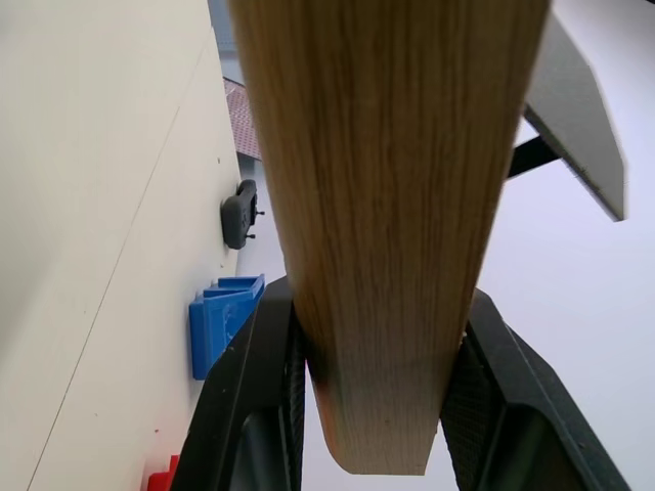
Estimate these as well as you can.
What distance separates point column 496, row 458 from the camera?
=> 61 millimeters
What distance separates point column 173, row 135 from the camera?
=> 413 millimeters
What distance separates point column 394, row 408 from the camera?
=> 81 millimeters
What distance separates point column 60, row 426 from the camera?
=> 215 millimeters
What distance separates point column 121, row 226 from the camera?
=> 294 millimeters
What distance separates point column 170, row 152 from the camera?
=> 405 millimeters
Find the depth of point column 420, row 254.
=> 56 millimeters
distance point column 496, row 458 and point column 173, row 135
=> 421 millimeters
